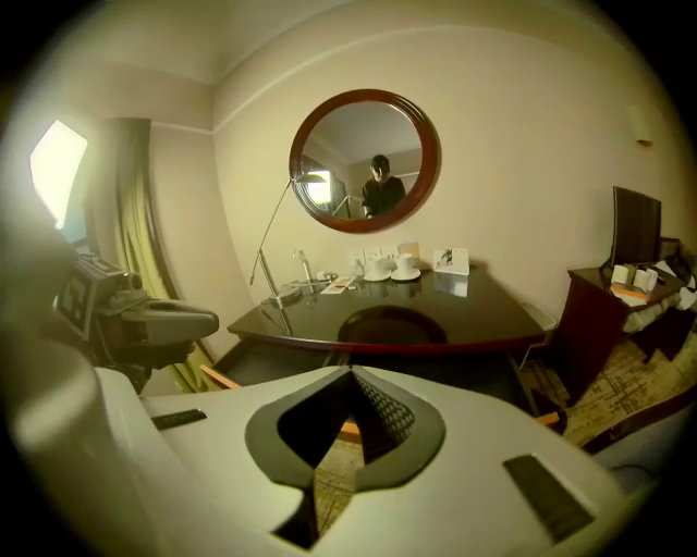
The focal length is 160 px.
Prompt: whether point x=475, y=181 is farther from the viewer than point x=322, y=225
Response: No

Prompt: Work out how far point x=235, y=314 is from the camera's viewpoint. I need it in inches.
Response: ~48.1 inches

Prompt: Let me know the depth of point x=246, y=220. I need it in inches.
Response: ~43.2 inches

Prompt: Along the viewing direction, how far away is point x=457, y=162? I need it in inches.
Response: ~22.7 inches

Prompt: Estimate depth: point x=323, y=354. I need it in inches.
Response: ~20.8 inches

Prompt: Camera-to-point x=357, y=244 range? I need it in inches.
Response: ~35.3 inches

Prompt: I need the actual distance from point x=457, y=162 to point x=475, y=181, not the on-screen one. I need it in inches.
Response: ~4.7 inches

